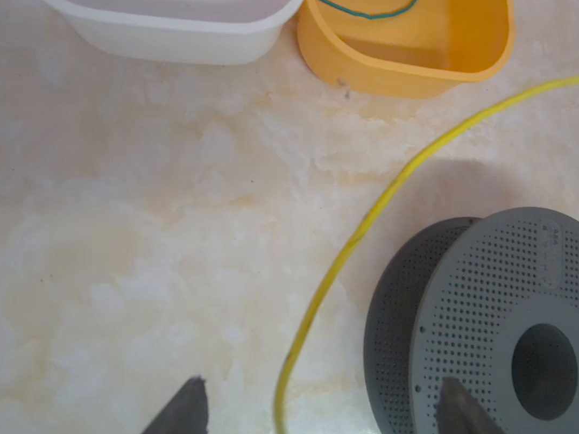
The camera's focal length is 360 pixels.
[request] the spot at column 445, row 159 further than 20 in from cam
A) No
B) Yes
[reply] A)
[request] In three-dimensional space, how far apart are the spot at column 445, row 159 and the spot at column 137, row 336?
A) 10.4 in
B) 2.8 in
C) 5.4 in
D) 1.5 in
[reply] A)
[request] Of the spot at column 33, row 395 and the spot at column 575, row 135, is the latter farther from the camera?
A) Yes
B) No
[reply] A)
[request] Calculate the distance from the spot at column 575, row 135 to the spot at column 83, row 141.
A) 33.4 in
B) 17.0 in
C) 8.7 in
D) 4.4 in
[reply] B)
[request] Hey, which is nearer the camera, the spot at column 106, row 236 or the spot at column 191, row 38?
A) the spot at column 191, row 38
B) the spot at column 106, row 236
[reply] A)
